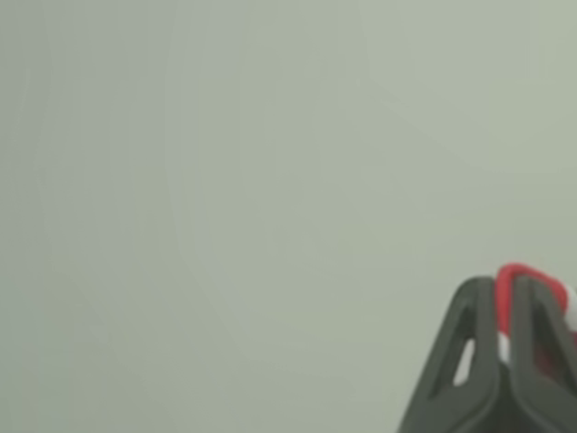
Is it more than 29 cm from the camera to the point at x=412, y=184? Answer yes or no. Yes
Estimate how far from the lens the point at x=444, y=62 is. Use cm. Estimated at 66.2 cm.
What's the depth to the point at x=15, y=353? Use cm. That's 62.4 cm.
